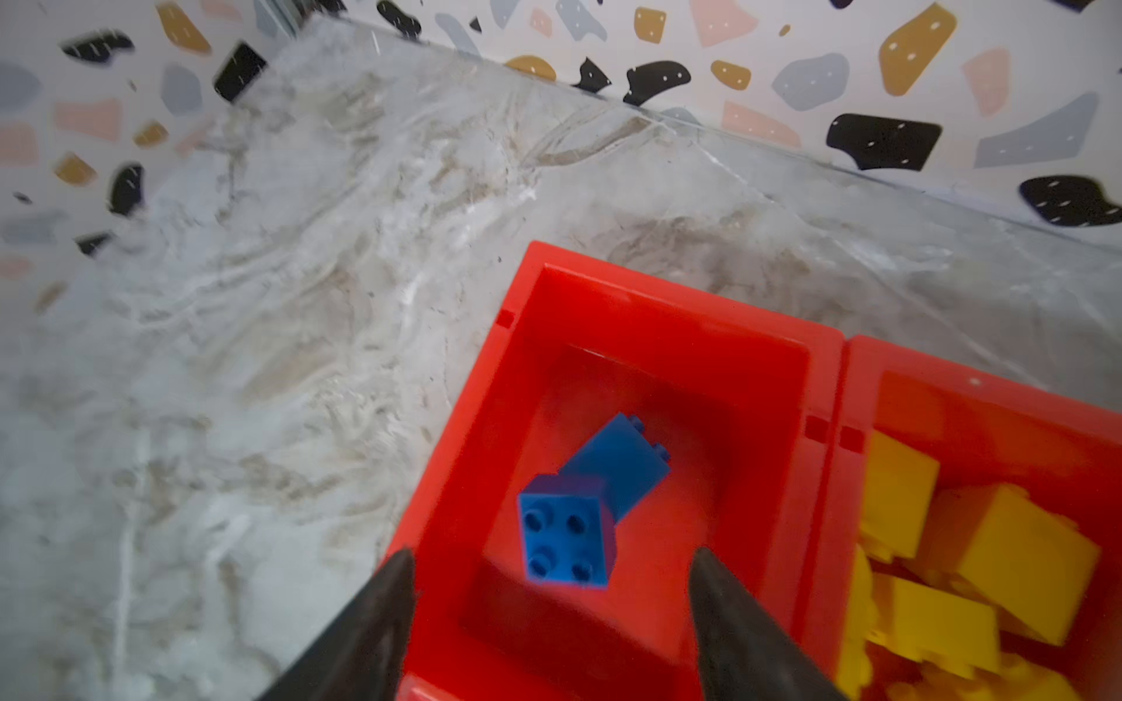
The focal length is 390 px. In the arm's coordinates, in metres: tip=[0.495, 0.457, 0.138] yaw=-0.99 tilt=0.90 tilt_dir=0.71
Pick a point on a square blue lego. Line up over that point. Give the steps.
Square blue lego: pixel (564, 538)
Where the gripper would land: (569, 558)
Error right in the picture ~ -0.001 m
Error up in the picture ~ 0.006 m
Picture right, in the arm's axes = (cos(yaw), sin(yaw)) = (cos(-0.99), sin(-0.99)) = (0.549, -0.836)
Picture up, in the arm's axes = (-sin(yaw), cos(yaw)) = (0.836, 0.549)
Move = error right * picture right + error up * picture up = -0.001 * (0.549, -0.836) + 0.006 * (0.836, 0.549) = (0.004, 0.004) m
Target = tip + move = (0.495, 0.457) + (0.004, 0.004) = (0.499, 0.461) m
Length of the move = sqrt(0.004**2 + 0.004**2) = 0.006 m
Lined up before moving (within 0.02 m)? 0.006 < 0.02, so yes
